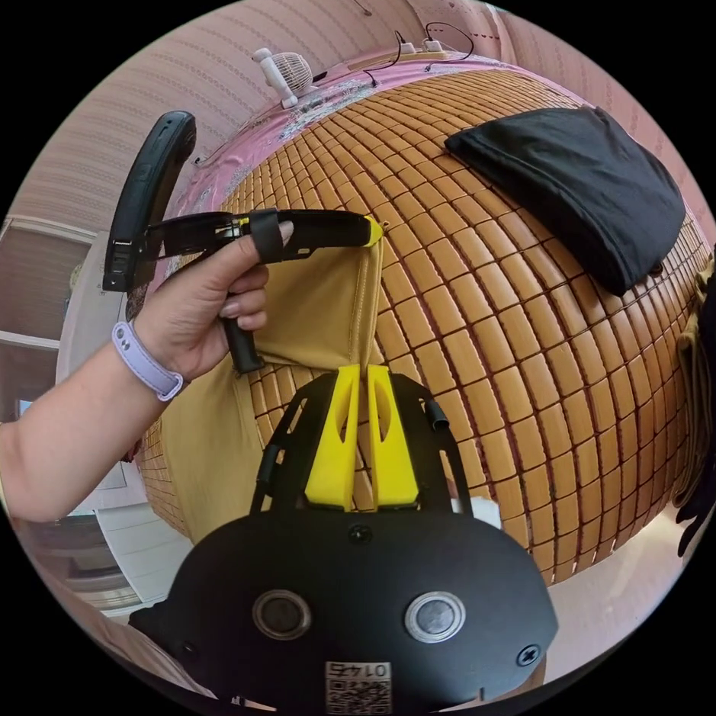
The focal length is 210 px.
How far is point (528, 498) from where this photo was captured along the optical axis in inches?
3.88

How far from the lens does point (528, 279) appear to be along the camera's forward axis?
0.378ft

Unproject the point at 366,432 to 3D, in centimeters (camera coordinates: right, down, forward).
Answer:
(0.6, 5.7, 15.7)

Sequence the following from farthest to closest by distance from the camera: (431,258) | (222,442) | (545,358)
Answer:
(222,442) > (431,258) > (545,358)

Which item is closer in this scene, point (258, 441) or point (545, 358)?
point (545, 358)

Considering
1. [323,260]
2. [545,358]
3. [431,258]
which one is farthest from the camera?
[323,260]

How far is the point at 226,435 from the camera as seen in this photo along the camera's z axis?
23.5cm

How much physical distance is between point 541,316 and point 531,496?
124 mm

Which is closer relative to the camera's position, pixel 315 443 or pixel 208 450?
pixel 315 443

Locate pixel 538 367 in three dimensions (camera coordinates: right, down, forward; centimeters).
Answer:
(11.7, 0.5, 10.9)

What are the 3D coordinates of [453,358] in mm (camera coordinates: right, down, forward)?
(64, 0, 135)

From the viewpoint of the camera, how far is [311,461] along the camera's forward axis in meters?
0.066

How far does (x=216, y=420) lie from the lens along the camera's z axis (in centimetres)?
24.7

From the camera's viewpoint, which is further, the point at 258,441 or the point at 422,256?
the point at 258,441

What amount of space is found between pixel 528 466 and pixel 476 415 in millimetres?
53

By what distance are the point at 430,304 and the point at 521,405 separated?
0.306 ft

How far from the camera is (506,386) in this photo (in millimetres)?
117

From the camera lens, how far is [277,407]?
196 mm

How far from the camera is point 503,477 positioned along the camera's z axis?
110mm

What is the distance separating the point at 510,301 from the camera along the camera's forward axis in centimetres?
12.1

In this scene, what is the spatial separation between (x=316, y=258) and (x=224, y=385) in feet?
0.630

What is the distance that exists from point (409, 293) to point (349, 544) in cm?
15.2

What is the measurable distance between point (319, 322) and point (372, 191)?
0.486 feet
